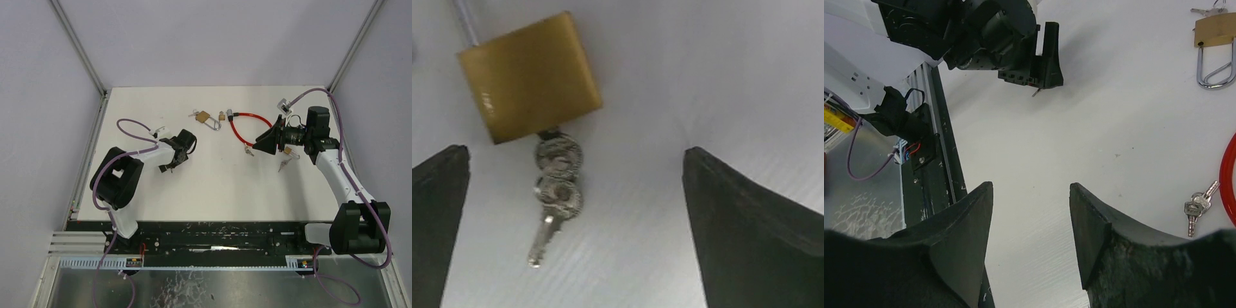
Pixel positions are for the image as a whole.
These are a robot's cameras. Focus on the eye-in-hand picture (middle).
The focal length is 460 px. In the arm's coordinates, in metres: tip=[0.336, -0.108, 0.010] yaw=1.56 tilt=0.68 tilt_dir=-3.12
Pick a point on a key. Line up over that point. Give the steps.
Key: at (556, 155)
Going straight down, the gripper lands at: (573, 159)
Offset right in the image ≈ -0.006 m
Offset up in the image ≈ 0.001 m
Image right, in the arm's axes = (cos(yaw), sin(yaw)) = (cos(1.56), sin(1.56)) = (0.011, 1.000)
Image up, in the arm's axes = (-sin(yaw), cos(yaw)) = (-1.000, 0.011)
Move = offset right × image right + offset up × image up = -0.006 × (0.011, 1.000) + 0.001 × (-1.000, 0.011) = (-0.001, -0.006) m
New position = tip + move = (0.336, -0.108) + (-0.001, -0.006) = (0.335, -0.114) m
Distance to move = √((-0.001)² + (-0.006)²) = 0.006 m
Already lined up (within 0.02 m)? 0.006 < 0.02, so yes
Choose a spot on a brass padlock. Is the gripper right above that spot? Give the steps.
Brass padlock: at (531, 75)
Going straight down, the gripper lands at: (573, 159)
Offset right in the image ≈ -0.012 m
Offset up in the image ≈ 0.028 m
Image right, in the arm's axes = (cos(yaw), sin(yaw)) = (cos(1.56), sin(1.56)) = (0.011, 1.000)
Image up, in the arm's axes = (-sin(yaw), cos(yaw)) = (-1.000, 0.011)
Move = offset right × image right + offset up × image up = -0.012 × (0.011, 1.000) + 0.028 × (-1.000, 0.011) = (-0.028, -0.012) m
New position = tip + move = (0.336, -0.108) + (-0.028, -0.012) = (0.308, -0.120) m
Distance to move = √((-0.028)² + (-0.012)²) = 0.030 m
Lined up (within 0.02 m)? 0.030 ≥ 0.02, so no
